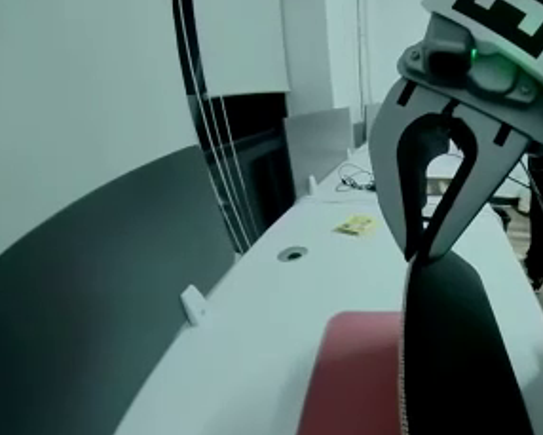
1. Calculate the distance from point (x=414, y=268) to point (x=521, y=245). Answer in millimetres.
2275mm
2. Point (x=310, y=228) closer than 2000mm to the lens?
yep
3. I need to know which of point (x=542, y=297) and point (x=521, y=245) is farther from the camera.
point (x=521, y=245)
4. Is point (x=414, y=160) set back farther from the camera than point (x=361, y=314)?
nope
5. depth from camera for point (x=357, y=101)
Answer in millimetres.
2325mm
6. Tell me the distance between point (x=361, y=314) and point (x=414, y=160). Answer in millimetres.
282mm
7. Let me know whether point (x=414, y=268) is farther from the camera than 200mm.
nope
